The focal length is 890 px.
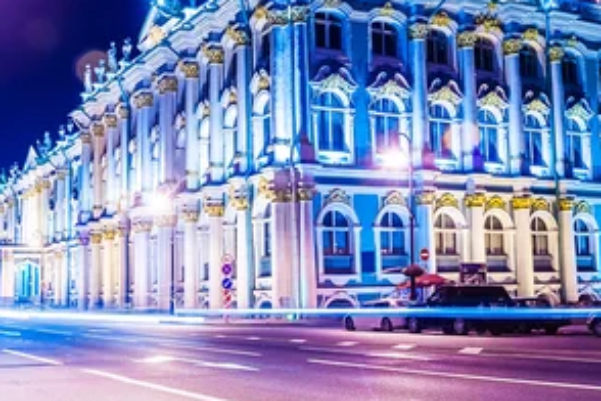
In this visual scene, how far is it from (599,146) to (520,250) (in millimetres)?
10116

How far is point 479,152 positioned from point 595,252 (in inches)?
426

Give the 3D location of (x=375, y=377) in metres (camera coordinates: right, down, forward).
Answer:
(1.15, 2.73, 13.82)

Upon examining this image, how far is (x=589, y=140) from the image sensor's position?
55668mm

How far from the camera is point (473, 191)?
48707 mm

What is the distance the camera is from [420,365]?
16.1 meters

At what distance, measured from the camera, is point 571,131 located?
181ft

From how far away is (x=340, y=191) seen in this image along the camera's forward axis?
45017 millimetres

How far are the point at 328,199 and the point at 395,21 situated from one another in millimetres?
11108

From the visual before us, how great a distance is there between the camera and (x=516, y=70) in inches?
2053

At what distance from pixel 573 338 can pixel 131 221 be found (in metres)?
41.9

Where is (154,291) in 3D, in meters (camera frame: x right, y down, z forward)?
(-9.93, 6.17, 59.84)

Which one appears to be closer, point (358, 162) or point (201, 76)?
point (358, 162)

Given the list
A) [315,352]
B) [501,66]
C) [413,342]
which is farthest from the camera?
[501,66]

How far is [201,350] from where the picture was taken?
21.3m

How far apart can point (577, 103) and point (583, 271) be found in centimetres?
1016

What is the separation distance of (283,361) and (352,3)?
107 feet

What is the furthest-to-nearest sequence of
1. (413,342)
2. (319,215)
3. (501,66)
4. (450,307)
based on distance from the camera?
1. (501,66)
2. (319,215)
3. (450,307)
4. (413,342)

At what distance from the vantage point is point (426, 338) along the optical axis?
27.3 m

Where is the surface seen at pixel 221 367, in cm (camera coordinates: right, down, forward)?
(-143, 301, 1601)

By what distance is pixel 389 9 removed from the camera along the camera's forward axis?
47818 millimetres

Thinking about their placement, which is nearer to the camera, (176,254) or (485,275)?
(485,275)
